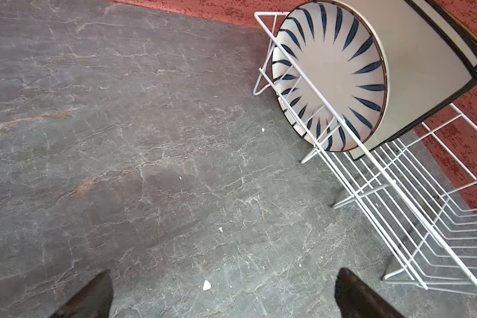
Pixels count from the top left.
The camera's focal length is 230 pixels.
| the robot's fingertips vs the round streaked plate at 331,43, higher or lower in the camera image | Lower |
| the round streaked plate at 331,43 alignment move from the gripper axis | Right by 0.143 meters, up by 0.077 meters |
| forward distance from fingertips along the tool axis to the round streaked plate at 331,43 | 0.256 meters |
